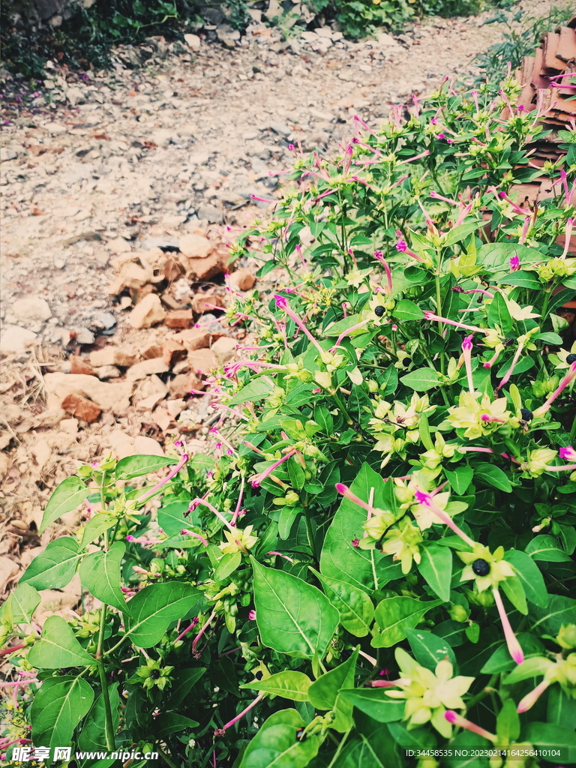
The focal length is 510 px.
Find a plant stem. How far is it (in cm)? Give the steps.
Pixel: (105, 684)
Edges: (102, 606), (109, 750)
Apparent size = sqrt((109 - 102)^2 + (750 - 606)^2) = 144 px
Physical size ≈ 10.1 cm
Depth = focal length * physical size / apparent size = 510 * 10.1 / 144 = 35.8 cm
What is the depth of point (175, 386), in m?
0.86
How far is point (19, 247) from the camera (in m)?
1.03
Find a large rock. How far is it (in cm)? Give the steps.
Pixel: (91, 390)
Edges: (43, 379), (129, 398)
Apparent size = sqrt((129 - 43)^2 + (398 - 379)^2) = 88 px
Physical size ≈ 14.3 cm
Depth = focal length * physical size / apparent size = 510 * 14.3 / 88 = 82.9 cm
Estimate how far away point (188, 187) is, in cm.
121.2
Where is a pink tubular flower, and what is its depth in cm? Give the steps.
Pixel: (508, 630)
Edges: (493, 586), (520, 664)
Apparent size = sqrt((520 - 493)^2 + (664 - 586)^2) = 83 px
Physical size ≈ 3.7 cm
Depth = focal length * physical size / apparent size = 510 * 3.7 / 83 = 22.7 cm
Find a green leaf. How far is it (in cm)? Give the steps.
Pixel: (349, 530)
Edges: (352, 585), (366, 464)
Apparent size = sqrt((366 - 352)^2 + (585 - 464)^2) = 122 px
Physical size ≈ 7.8 cm
Depth = focal length * physical size / apparent size = 510 * 7.8 / 122 = 32.6 cm
